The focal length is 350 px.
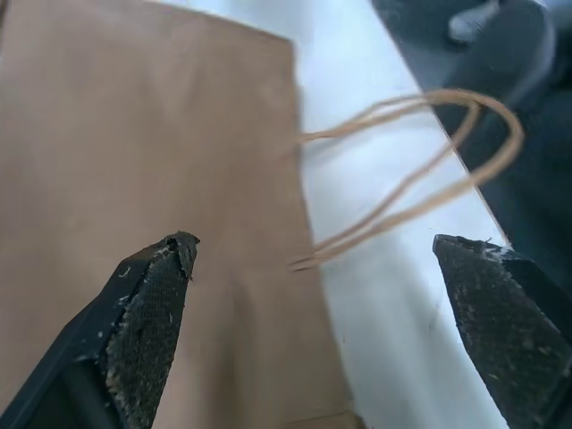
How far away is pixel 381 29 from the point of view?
230 millimetres

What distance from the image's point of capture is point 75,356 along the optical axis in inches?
2.21

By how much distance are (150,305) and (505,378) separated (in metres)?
0.074

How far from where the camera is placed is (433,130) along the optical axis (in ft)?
0.598

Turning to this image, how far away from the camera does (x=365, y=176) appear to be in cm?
18.0

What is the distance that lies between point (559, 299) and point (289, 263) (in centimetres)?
10.5

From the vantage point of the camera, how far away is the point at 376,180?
177mm

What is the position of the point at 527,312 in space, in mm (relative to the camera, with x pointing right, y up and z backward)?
(45, -18, -65)

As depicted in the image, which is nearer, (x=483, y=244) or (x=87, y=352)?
(x=87, y=352)

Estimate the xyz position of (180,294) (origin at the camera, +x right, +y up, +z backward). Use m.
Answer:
(-0.027, -0.020, -0.091)

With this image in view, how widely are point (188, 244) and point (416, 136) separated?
0.449ft

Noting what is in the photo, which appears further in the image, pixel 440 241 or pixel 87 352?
pixel 440 241

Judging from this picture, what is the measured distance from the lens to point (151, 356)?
0.233ft

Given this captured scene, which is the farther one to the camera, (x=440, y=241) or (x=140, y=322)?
(x=440, y=241)

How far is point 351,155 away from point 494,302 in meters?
0.126

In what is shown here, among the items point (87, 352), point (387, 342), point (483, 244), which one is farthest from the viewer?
point (387, 342)

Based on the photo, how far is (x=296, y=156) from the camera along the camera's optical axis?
7.65 inches

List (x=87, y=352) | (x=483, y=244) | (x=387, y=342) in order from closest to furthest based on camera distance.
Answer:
1. (x=87, y=352)
2. (x=483, y=244)
3. (x=387, y=342)

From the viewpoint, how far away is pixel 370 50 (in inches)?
8.82

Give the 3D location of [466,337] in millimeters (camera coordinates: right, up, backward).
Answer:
(44, -30, -85)

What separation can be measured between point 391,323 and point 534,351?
82mm

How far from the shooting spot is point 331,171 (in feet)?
0.613
